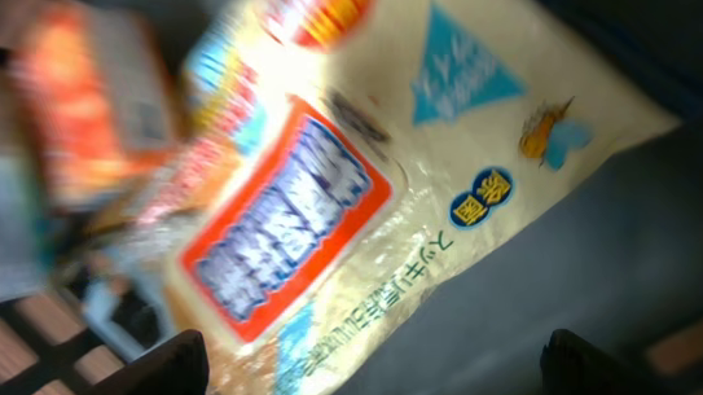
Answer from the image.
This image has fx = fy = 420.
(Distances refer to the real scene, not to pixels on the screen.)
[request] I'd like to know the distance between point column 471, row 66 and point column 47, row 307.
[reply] ~20.0 centimeters
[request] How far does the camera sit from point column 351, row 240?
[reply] The camera is 13.0 centimeters from point column 351, row 240.
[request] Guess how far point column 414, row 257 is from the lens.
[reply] 12.4 centimeters, roughly.
